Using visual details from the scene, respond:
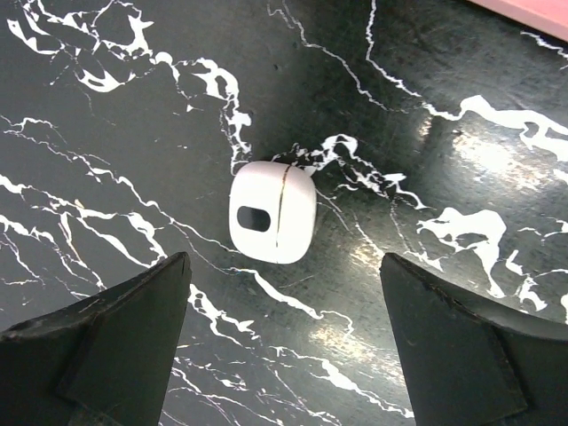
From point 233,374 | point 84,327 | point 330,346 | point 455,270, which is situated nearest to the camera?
point 84,327

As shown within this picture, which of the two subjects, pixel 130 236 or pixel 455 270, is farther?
pixel 130 236

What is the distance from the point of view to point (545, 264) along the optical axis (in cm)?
16.8

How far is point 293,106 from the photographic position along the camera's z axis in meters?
0.175

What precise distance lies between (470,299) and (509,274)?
105 millimetres

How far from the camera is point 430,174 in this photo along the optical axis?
16.9 centimetres

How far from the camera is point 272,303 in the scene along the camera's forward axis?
220 mm

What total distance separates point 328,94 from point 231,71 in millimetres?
52

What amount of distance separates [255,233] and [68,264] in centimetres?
16.9

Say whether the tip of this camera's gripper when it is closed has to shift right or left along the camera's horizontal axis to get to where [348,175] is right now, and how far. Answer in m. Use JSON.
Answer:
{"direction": "right", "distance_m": 0.033}

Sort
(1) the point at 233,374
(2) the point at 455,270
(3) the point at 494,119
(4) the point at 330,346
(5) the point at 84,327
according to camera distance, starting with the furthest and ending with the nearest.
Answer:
1. (1) the point at 233,374
2. (4) the point at 330,346
3. (2) the point at 455,270
4. (3) the point at 494,119
5. (5) the point at 84,327

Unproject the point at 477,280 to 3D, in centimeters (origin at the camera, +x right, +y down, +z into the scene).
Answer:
(9.9, 3.3, 18.0)

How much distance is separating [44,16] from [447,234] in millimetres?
252

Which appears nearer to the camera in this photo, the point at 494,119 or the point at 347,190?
the point at 494,119

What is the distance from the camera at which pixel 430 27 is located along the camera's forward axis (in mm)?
148

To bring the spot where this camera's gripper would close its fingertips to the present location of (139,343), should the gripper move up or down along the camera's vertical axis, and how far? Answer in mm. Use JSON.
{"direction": "down", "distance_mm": 17}

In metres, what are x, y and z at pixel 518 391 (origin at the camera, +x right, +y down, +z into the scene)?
(0.041, 0.031, 0.061)

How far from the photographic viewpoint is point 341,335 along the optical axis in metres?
0.214

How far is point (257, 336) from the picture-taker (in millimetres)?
232

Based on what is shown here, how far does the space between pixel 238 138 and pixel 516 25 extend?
0.442 ft

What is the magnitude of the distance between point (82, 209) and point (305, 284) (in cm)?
16.0

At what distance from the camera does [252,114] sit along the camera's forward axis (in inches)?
7.19

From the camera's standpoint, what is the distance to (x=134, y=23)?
0.183 m

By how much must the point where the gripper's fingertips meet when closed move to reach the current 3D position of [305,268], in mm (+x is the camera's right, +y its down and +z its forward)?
(12, 11, 56)

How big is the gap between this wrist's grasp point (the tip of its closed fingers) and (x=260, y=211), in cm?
3.4

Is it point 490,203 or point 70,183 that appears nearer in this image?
point 490,203

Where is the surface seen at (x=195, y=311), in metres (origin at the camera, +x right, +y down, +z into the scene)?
(-0.063, 0.066, 0.239)
